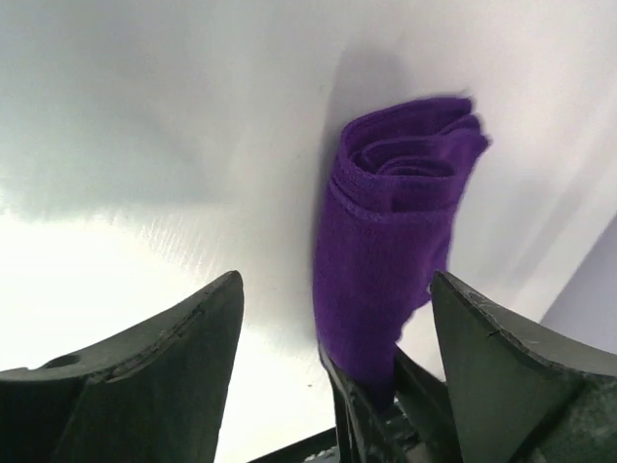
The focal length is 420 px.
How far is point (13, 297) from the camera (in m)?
0.135
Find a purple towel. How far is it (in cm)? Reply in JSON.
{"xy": [412, 146], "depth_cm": 20.7}
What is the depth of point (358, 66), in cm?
17.6
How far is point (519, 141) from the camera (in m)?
0.304
